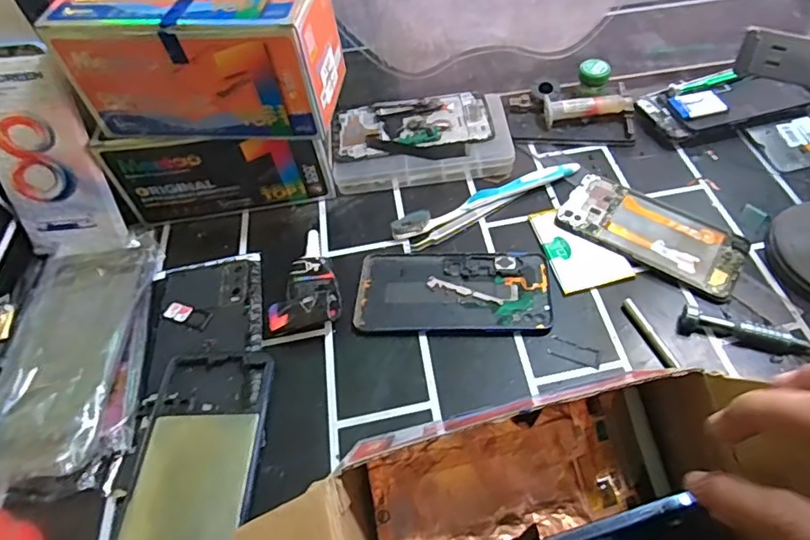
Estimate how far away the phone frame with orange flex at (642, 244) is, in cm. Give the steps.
Opposite edges: (567, 198), (739, 276)
Real size across the view ≈ 16.2 cm
Apparent size = sqrt((739 - 567)^2 + (276 - 198)^2) = 189 px
Focal length ≈ 550 px
Depth = focal length * real size / apparent size = 550 * 16.2 / 189 = 47.1 cm
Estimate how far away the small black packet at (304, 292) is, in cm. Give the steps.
Opposite edges: (304, 258), (304, 332)
Real size across the view ≈ 5.8 cm
Apparent size = 332 - 258 = 74 px
Depth = focal length * real size / apparent size = 550 * 5.8 / 74 = 43.1 cm
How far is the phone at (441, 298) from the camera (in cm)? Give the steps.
Opposite edges: (356, 293), (550, 293)
Real size across the view ≈ 15.6 cm
Apparent size = 550 - 356 = 194 px
Depth = focal length * real size / apparent size = 550 * 15.6 / 194 = 44.2 cm
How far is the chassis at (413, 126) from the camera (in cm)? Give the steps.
Opposite edges: (336, 141), (491, 123)
Real size across the view ≈ 15.2 cm
Apparent size = sqrt((491 - 336)^2 + (141 - 123)^2) = 156 px
Depth = focal length * real size / apparent size = 550 * 15.2 / 156 = 53.6 cm
